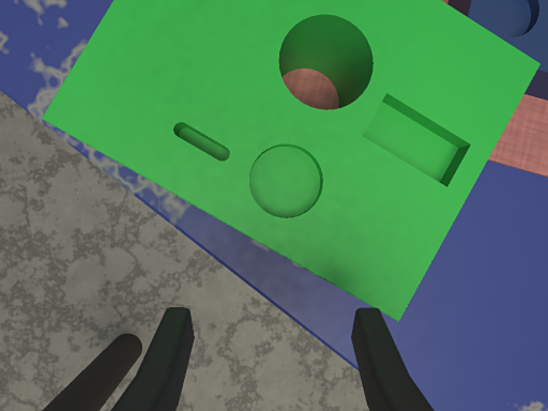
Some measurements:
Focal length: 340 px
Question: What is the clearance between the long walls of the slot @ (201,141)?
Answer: Approximately 6 mm

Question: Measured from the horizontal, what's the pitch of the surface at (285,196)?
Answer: Approximately 0°

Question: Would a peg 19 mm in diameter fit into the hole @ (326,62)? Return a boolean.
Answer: True

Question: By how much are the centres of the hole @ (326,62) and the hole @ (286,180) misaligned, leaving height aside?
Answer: Approximately 52 mm

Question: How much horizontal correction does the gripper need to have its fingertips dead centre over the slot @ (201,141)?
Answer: Approximately 70 mm

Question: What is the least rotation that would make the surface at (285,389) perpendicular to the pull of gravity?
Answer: Approximately 0°

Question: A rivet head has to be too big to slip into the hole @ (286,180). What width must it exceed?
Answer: Approximately 30 mm

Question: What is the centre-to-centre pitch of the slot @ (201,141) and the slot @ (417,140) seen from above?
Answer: Approximately 90 mm

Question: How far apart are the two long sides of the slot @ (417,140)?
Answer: Approximately 21 mm

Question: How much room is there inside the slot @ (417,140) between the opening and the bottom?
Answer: Approximately 9 mm

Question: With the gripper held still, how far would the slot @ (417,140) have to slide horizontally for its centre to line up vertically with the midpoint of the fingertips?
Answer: Approximately 92 mm

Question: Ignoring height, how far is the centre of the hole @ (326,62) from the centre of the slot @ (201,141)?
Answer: Approximately 61 mm

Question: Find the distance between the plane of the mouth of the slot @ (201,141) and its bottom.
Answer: Approximately 10 mm

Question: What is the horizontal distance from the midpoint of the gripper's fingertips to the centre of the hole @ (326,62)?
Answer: Approximately 102 mm

